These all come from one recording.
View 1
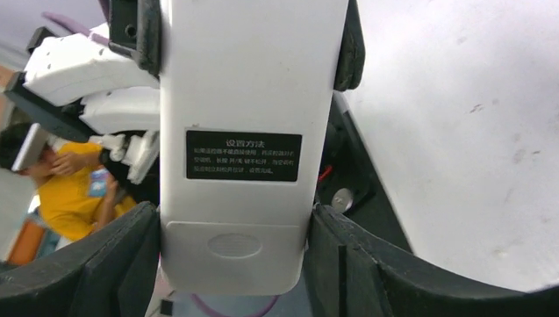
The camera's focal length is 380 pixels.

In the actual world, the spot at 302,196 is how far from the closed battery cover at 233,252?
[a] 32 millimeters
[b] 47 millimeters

a

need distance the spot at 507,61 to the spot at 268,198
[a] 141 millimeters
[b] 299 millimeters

b

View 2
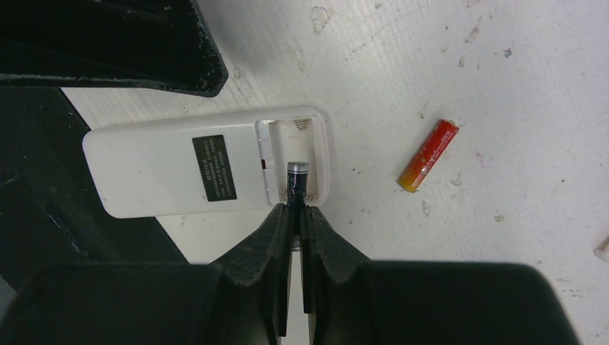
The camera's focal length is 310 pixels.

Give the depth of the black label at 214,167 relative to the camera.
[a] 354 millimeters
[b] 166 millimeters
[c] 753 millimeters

b

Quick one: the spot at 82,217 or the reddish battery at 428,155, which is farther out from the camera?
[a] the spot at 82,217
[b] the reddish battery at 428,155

a

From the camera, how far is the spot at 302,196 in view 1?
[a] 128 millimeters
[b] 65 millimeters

a

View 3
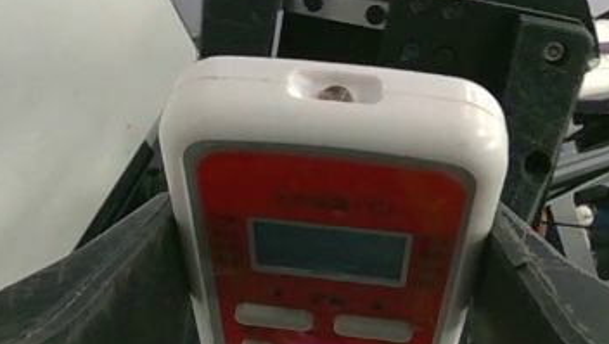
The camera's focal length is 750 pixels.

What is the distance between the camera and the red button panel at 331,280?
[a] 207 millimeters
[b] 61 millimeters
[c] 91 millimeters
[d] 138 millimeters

d

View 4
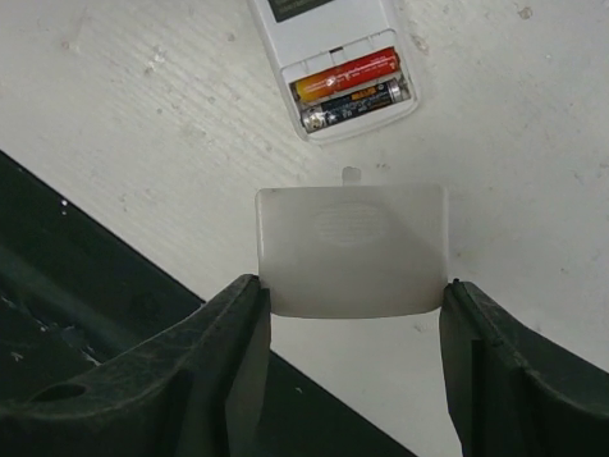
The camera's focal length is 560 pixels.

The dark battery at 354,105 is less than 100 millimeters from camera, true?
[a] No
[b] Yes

a

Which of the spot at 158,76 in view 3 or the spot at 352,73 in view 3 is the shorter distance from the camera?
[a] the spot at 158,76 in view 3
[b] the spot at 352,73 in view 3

b

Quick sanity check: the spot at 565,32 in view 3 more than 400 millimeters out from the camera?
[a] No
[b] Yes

a

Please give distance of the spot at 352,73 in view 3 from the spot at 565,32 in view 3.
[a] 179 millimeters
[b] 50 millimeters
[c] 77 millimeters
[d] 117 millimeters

d

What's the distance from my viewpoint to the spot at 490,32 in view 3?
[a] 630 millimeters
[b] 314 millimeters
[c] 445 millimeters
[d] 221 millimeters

d

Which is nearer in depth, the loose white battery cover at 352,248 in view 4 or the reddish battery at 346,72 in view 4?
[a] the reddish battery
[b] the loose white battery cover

b

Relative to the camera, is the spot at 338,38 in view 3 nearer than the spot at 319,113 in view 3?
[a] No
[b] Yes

a

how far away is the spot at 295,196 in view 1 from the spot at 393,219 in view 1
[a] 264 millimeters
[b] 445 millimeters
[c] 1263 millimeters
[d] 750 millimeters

a

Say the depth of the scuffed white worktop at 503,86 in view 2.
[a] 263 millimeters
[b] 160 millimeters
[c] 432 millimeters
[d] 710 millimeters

b

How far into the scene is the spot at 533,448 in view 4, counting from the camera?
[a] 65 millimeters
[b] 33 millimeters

a

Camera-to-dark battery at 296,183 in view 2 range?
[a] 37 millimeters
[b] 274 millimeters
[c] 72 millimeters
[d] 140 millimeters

d

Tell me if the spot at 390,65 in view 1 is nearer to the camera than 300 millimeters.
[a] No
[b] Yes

a

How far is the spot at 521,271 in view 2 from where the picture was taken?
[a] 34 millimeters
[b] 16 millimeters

a

